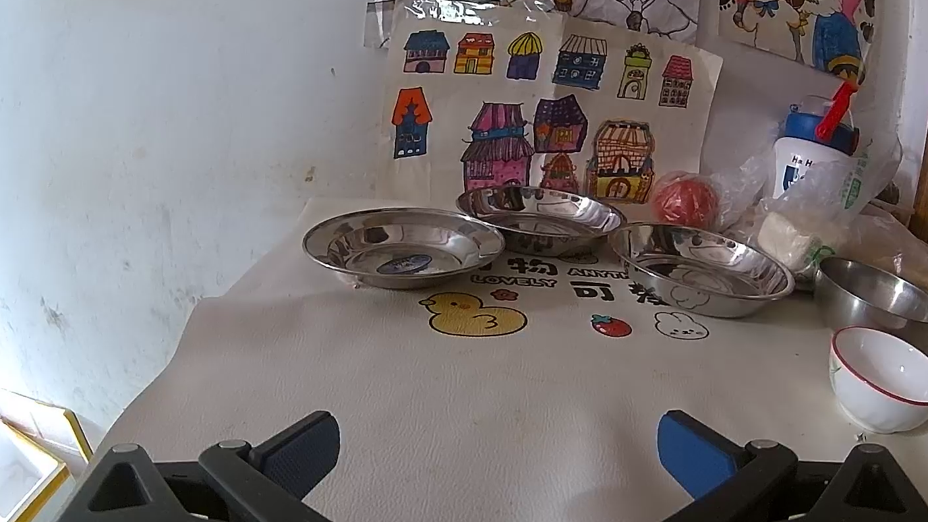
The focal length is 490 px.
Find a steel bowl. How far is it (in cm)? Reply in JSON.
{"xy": [388, 248], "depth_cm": 42.3}
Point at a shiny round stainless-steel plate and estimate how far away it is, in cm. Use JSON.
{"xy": [513, 209], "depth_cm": 50.1}
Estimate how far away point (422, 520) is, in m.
0.18
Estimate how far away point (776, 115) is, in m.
0.53
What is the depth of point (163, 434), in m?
0.19
